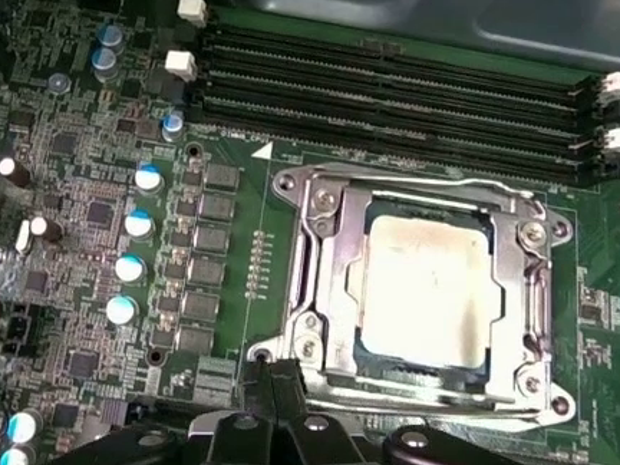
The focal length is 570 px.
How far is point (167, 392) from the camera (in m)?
0.171
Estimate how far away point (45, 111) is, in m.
0.194
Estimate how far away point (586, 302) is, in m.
0.187
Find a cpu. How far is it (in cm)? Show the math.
Position in the image: (426, 289)
Edges: (347, 276), (502, 307)
Size in the image = sqrt((502 - 347)^2 + (307 - 276)^2) = 158 px
Physical size: about 5.0 cm
Depth = focal length * physical size / size in the image = 570 * 5.0 / 158 = 18.0 cm
